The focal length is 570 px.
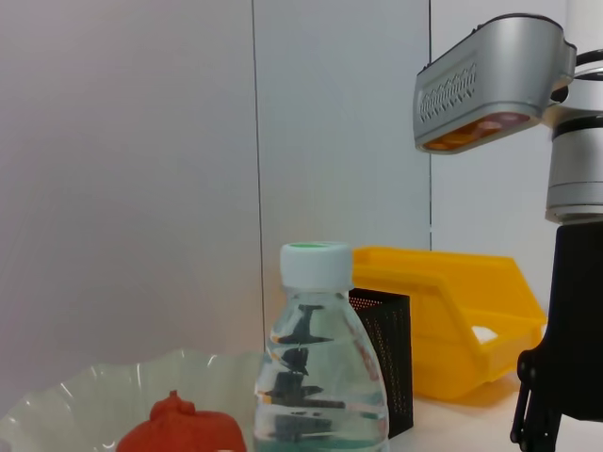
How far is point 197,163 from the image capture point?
0.594 m

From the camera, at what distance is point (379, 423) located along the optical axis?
238 mm

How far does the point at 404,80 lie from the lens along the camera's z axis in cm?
88.7

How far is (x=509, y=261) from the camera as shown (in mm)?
600

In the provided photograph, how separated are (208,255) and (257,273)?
0.253ft

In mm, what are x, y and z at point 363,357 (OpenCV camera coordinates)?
(29, 54, 241)

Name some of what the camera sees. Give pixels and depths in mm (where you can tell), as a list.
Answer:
- trash can (453, 312): 503 mm
- pen holder (382, 358)

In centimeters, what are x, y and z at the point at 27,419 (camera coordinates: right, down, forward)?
(-18.9, 13.5, 41.0)

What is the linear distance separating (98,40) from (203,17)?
12.5 cm

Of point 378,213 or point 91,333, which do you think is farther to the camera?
point 378,213

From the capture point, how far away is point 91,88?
1.661 feet

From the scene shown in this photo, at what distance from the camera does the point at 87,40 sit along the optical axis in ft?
1.646

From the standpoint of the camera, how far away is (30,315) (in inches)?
18.68

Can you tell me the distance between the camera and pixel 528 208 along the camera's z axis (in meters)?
0.867

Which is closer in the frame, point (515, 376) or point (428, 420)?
point (428, 420)

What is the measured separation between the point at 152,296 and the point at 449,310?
0.280 metres

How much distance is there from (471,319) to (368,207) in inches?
10.09

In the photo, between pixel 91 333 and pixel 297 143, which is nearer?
pixel 91 333
